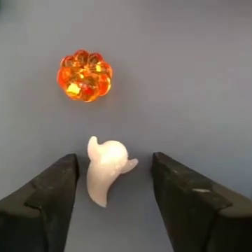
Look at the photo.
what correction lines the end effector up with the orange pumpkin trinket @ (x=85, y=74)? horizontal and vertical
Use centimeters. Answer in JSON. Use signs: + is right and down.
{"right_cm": -1.4, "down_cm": -4.2}

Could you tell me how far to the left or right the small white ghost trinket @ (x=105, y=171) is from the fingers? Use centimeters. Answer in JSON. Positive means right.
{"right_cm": -0.5}

